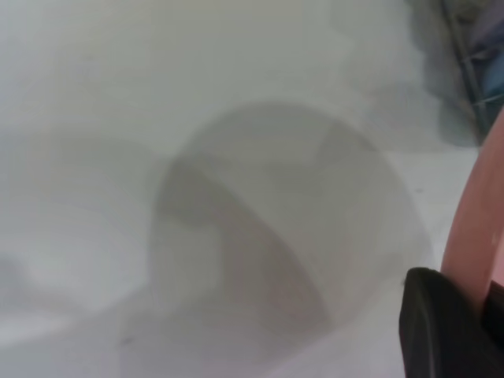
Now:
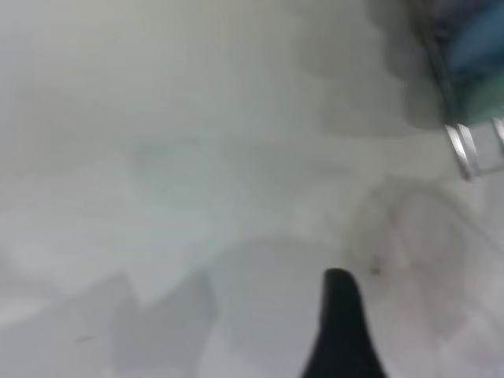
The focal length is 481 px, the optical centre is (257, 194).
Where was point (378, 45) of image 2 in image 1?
[416, 65]
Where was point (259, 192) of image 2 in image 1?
[304, 201]
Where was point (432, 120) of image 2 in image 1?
[467, 138]
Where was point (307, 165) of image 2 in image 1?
[349, 177]
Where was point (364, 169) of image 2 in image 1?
[402, 183]
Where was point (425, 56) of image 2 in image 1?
[461, 77]
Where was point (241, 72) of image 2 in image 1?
[290, 87]
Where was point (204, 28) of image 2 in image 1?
[258, 46]
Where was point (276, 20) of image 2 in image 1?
[323, 40]
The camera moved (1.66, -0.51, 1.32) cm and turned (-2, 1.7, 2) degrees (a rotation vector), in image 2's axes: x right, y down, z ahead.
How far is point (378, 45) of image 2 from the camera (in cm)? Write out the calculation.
In image 1: (416, 65)
Lens distortion: small
Without the rotation = (416, 65) rotated by (2, -1.7, -2) degrees = (397, 43)
Parallax in x = 397 - 378 = 19 px
Pixels from centre = 397 - 257 = 140 px
Depth = (focal length * move right - pixels from centre * move ahead) / parallax = (481 * 1.66 - 140 * 1.32) / 19 = (798.46 - 184.8) / 19 = 613.66 / 19 = 32.3 cm
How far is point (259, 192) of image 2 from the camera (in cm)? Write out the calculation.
In image 1: (304, 201)
Lens distortion: small
Without the rotation = (304, 201) rotated by (2, -1.7, -2) degrees = (290, 183)
Parallax in x = 290 - 259 = 31 px
Pixels from centre = 290 - 257 = 33 px
Depth = (focal length * move right - pixels from centre * move ahead) / parallax = (481 * 1.66 - 33 * 1.32) / 31 = (798.46 - 43.56) / 31 = 754.9 / 31 = 24.4 cm
